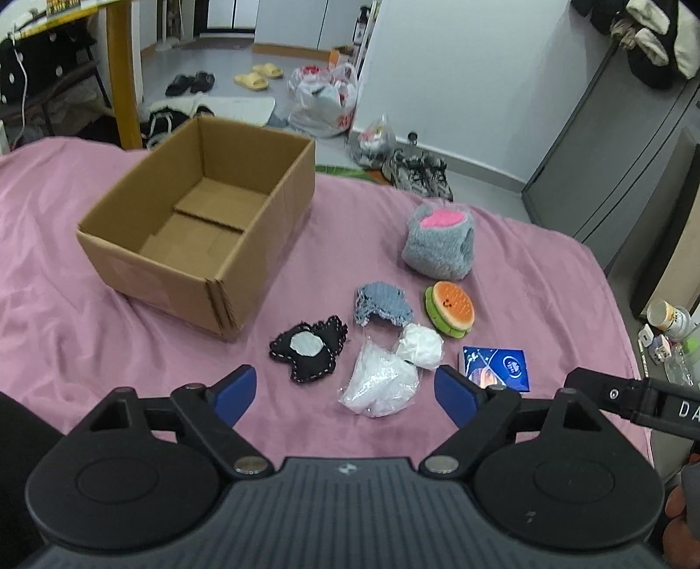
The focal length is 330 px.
What's the depth to the point at (323, 403) in metres? Format: JSON -> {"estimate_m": 0.261}
What distance is the point near (204, 226) from the camera at in metres? Format: JSON -> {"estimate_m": 0.338}
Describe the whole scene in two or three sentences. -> An open brown box and several small items, including a grey fuzzy object with a pink top, a blue packet and some clear plastic, are spread out on a pink cloth. Shoes, slippers and plastic bags sit on the floor of the room behind. The dark gripper with two blue-padded fingers is in the foreground.
quick q: the point at (397, 110) farther from cam than the point at (206, 330)? Format: JSON -> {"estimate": true}
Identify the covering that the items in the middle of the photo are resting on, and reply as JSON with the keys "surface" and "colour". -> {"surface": "cloth", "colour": "pink"}
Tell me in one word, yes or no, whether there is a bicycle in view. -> No
How far is the point at (248, 355) from where the picture was taken in metres? Format: JSON -> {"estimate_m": 0.274}
